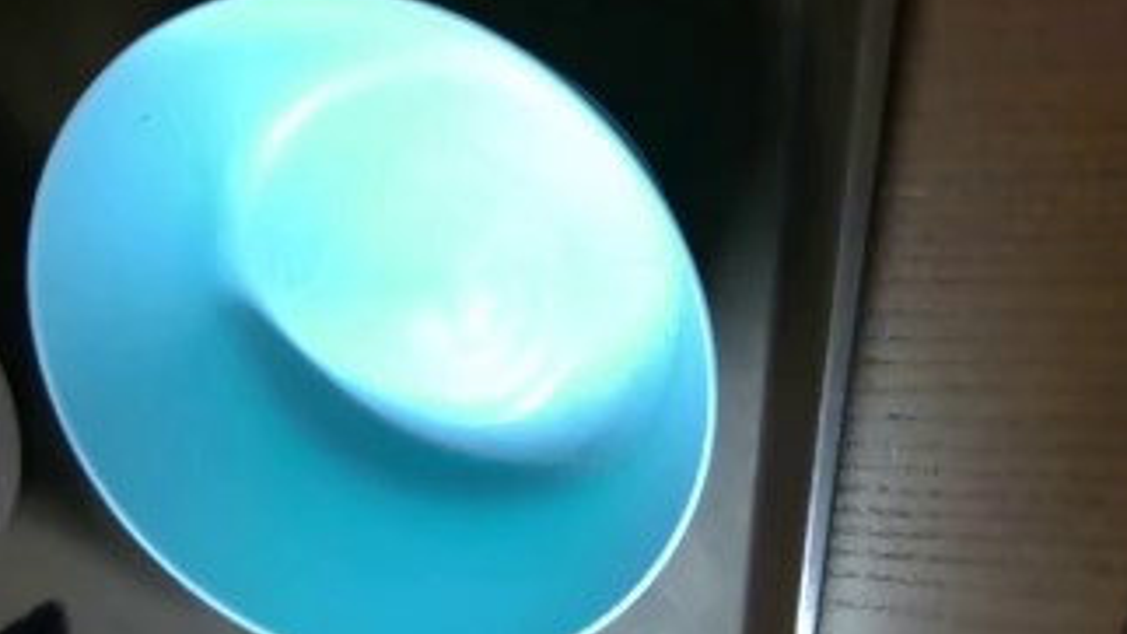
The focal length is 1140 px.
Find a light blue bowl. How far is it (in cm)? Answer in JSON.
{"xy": [418, 558], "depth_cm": 22.8}
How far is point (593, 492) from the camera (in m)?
0.219
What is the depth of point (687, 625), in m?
0.245
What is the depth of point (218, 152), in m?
0.213
